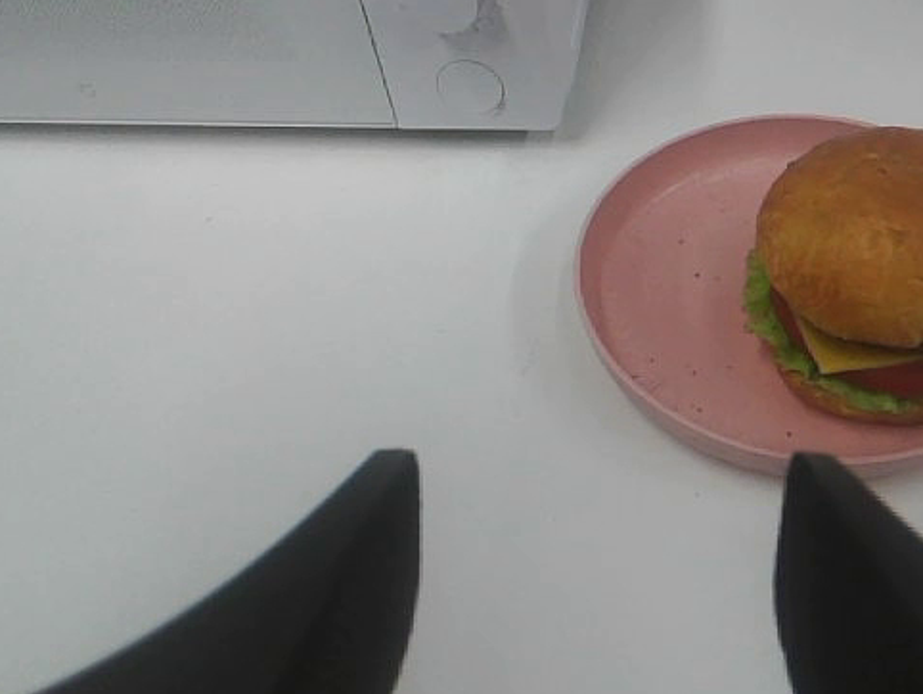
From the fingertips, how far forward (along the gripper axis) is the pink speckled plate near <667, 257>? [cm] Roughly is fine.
33
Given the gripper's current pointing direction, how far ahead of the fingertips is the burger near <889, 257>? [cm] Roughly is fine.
21
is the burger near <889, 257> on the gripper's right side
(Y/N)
Y.
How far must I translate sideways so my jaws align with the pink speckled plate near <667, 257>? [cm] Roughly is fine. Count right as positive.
4
